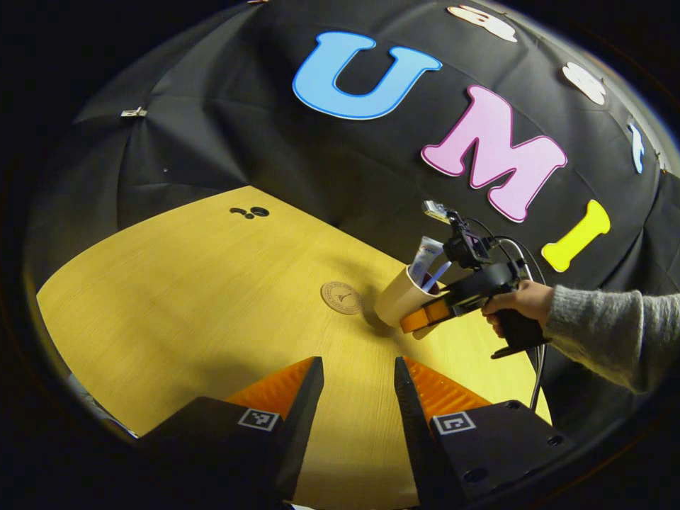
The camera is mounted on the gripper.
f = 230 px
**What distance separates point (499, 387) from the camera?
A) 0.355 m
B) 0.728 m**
A

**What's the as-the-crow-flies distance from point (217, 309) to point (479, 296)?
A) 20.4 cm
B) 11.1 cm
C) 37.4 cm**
C

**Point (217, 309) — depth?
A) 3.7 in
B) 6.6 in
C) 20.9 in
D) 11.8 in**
D

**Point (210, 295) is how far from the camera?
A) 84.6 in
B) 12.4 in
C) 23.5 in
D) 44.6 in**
B

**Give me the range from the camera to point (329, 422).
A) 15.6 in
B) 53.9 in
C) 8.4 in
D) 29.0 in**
C

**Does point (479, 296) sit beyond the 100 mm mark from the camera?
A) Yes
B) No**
A

